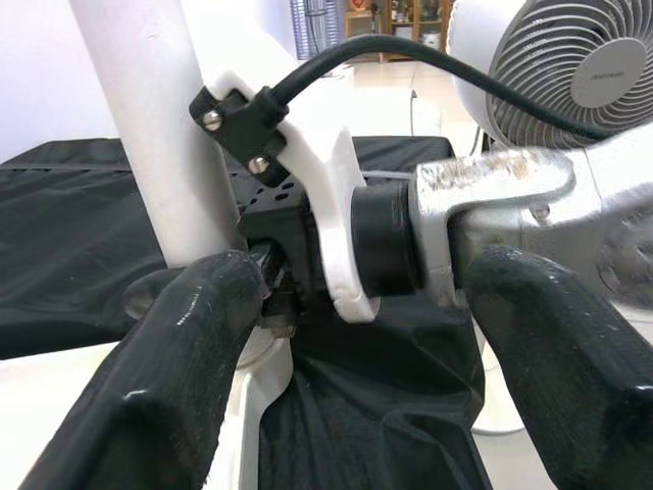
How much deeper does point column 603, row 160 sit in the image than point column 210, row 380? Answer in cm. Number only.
6.6
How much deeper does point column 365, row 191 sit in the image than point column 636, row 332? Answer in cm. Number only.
10.3
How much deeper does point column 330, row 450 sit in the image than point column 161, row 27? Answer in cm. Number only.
4.5
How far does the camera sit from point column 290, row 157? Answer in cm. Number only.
14.5
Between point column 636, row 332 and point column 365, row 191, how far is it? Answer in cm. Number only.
11.3
